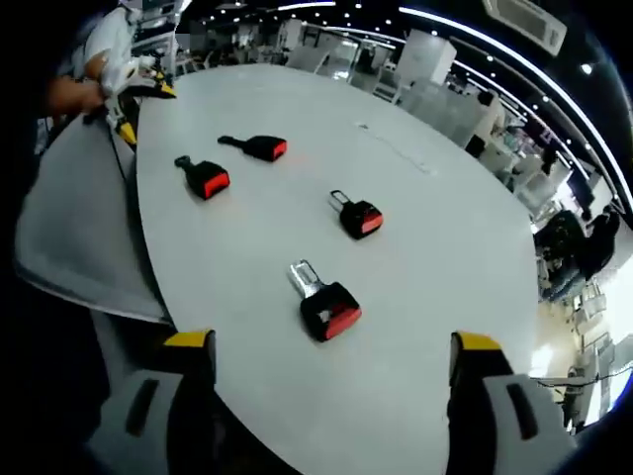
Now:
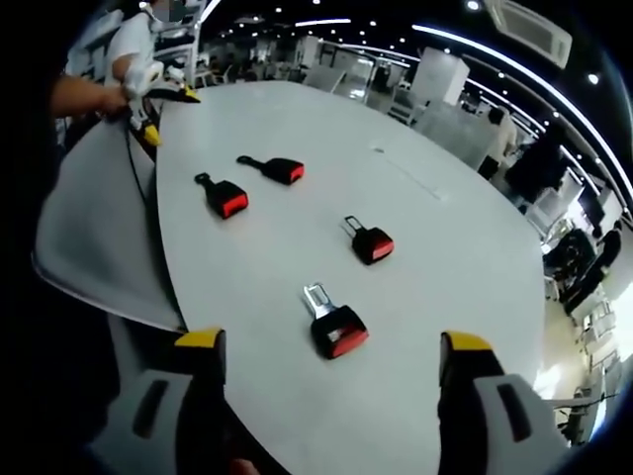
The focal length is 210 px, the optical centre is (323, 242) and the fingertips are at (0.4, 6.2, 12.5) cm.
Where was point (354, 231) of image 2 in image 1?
[341, 205]
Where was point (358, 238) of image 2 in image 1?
[345, 213]
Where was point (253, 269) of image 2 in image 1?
[237, 250]
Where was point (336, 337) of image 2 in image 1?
[328, 316]
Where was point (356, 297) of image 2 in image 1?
[346, 272]
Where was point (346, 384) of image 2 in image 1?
[341, 368]
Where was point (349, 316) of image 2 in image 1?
[340, 293]
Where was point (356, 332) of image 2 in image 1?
[349, 310]
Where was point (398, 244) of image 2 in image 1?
[386, 218]
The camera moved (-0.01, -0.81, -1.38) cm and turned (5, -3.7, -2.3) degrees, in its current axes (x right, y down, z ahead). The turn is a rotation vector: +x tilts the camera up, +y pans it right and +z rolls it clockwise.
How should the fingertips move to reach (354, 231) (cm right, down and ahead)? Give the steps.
In image 1: (341, 205)
Lens distortion: small
With the camera's turn undone = (341, 205) rotated by (-5, 3.7, 2.3) degrees = (356, 224)
Parallax in y = 224 - 231 = -7 px, too small to triangulate
Depth: about 33.4 cm
Right of the camera: about 4.9 cm
Down from the camera: about -1.9 cm
Offset = (right, down, depth) - fingertips = (4.9, -1.9, 33.4) - (0.4, 6.2, 12.5) = (4.5, -8.1, 20.9) cm
Is that point where the fingertips would close? no
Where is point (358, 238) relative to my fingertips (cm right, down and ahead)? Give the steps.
In image 1: (345, 213)
Lens distortion: small
With the camera's turn undone = (345, 213) rotated by (-5, 3.7, 2.3) degrees = (359, 233)
Parallax in y = 233 - 238 = -5 px, too small to triangulate
Depth: about 29.7 cm
Right of the camera = (x - centre x) * depth / focal length = (358 - 323) * 29.7 / 210 = 5.0 cm
Down from the camera = (y - centre y) * depth / focal length = (238 - 242) * 29.7 / 210 = -0.6 cm
Offset = (right, down, depth) - fingertips = (5.0, -0.6, 29.7) - (0.4, 6.2, 12.5) = (4.6, -6.8, 17.2) cm
Is that point where the fingertips would close? no
